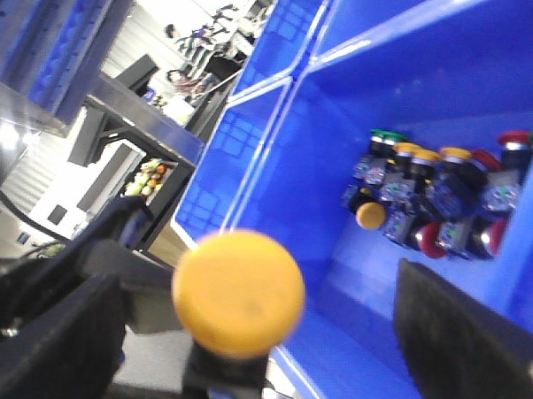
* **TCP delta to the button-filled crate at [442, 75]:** Right 19 centimetres; up 1 centimetre; forward 36 centimetres
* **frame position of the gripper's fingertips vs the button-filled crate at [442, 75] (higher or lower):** Lower
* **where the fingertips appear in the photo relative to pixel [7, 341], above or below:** Above
